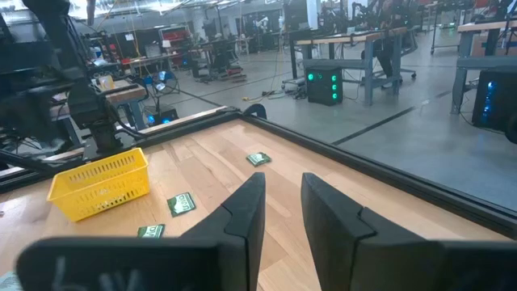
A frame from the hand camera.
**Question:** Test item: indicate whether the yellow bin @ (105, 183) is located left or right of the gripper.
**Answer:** left

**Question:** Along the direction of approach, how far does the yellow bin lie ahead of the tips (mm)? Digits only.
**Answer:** 277

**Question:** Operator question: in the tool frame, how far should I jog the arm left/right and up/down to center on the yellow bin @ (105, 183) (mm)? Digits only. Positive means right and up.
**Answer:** (-260, -151)

